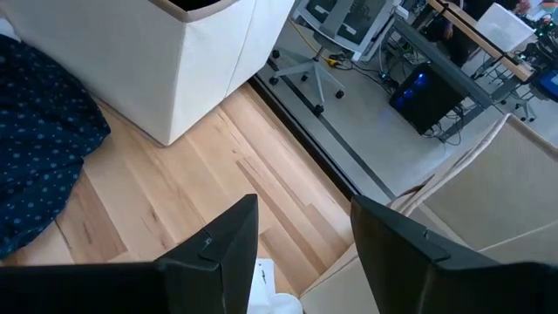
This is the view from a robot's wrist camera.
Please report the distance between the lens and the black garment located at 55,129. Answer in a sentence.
The black garment located at 55,129 has a depth from the camera of 11.4 inches.
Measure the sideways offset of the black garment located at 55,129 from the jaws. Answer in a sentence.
Measured sideways from the fingers, the position of the black garment located at 55,129 is 9.8 inches to the left.
